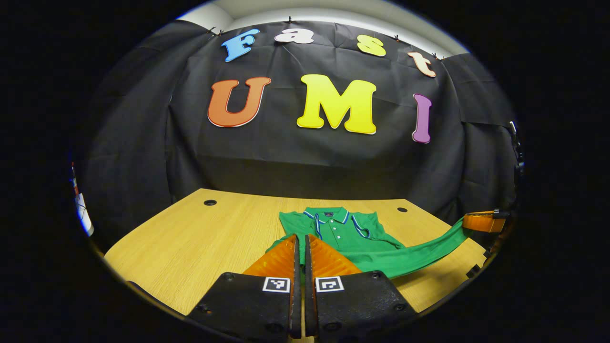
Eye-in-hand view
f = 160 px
the green polo shirt near <367, 238>-the wooden table near <200, 238> closer to camera = the wooden table
the surface at <295, 219> or the surface at <345, 107> farther away = the surface at <345, 107>
estimated depth of the surface at <328, 170> = 0.621 metres
spatial distance the green polo shirt near <367, 238> to the wooden table near <200, 238> = 0.445 metres
the surface at <381, 157> camera depth = 0.603 metres
the surface at <288, 149> distance to camera = 0.608 metres
